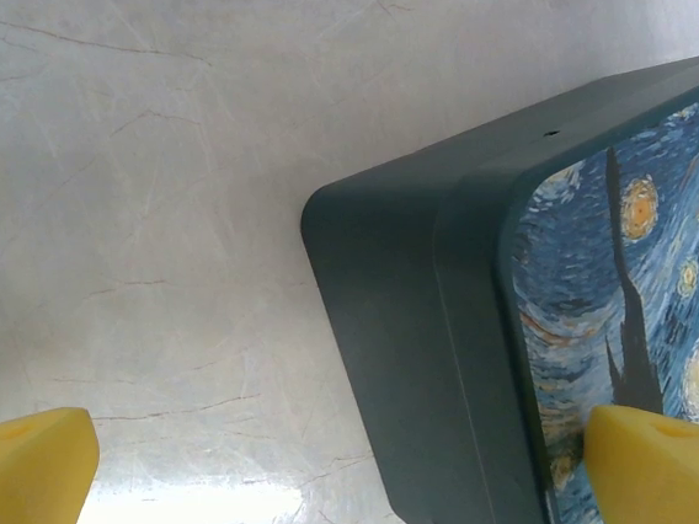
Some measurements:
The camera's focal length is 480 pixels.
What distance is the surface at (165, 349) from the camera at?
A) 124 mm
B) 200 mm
A
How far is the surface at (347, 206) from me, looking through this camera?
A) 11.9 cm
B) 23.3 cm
A
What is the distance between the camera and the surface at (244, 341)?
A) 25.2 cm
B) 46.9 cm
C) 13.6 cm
C
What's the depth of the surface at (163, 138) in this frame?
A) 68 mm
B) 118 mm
B
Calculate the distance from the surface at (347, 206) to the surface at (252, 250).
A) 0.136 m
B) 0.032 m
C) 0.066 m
B
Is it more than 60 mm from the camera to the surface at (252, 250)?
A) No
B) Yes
B
